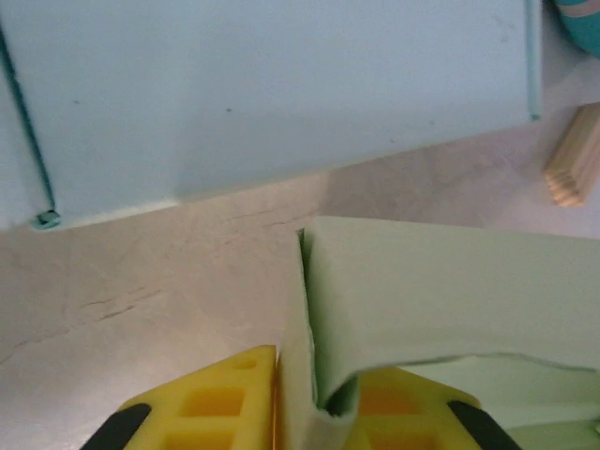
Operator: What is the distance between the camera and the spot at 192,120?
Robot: 67 millimetres from the camera.
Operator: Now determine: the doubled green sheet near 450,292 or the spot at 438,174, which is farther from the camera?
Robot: The spot at 438,174 is farther.
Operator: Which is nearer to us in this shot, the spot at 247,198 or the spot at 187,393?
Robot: That would be the spot at 187,393.
